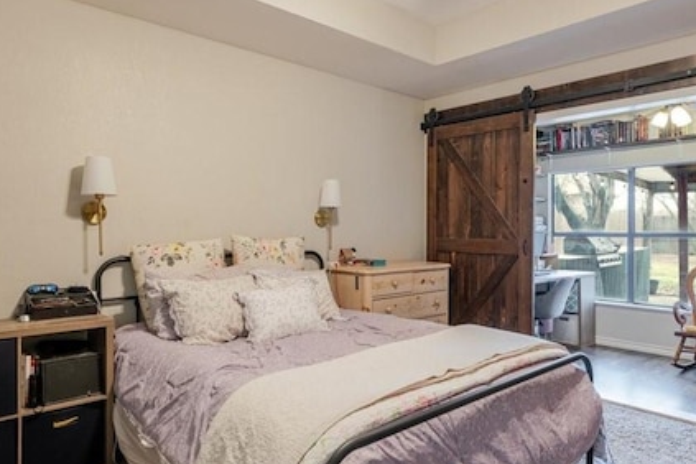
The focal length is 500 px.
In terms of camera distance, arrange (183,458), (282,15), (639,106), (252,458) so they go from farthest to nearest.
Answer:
(639,106), (282,15), (183,458), (252,458)

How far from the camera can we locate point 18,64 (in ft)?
9.18

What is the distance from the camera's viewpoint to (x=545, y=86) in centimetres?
405

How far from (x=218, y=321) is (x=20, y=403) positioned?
0.97 m

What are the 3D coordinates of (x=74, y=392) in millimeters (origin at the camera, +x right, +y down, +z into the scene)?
(-1385, 817, 2611)

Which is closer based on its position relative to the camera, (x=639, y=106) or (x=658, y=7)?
(x=658, y=7)

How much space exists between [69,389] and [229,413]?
1356mm

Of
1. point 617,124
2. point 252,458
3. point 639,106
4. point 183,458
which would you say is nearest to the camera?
point 252,458

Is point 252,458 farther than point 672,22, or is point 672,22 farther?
point 672,22

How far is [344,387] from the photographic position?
5.73 ft

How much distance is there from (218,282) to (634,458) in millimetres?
2553

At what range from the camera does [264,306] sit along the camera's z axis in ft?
8.88

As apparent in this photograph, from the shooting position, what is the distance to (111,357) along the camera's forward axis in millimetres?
2679

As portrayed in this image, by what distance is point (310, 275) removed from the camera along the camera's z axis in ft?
10.6

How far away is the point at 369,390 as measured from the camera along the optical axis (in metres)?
1.71

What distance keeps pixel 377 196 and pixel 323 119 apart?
878 mm

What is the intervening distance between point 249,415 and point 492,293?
321 cm

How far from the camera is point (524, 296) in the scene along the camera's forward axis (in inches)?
165

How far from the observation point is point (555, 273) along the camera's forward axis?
510 cm

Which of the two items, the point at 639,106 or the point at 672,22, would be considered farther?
the point at 639,106

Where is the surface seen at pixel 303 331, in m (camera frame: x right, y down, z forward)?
(-0.24, 0.54, 2.75)

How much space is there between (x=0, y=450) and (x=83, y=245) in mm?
1119

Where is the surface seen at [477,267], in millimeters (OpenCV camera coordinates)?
(1199, 326, 4547)
